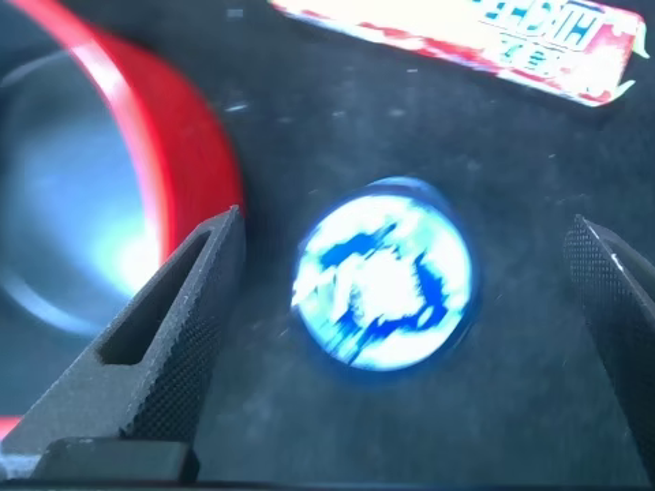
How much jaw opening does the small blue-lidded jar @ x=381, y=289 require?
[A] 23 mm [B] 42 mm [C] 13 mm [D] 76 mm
B
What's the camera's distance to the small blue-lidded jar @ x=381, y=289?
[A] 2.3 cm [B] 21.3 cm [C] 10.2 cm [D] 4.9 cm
C
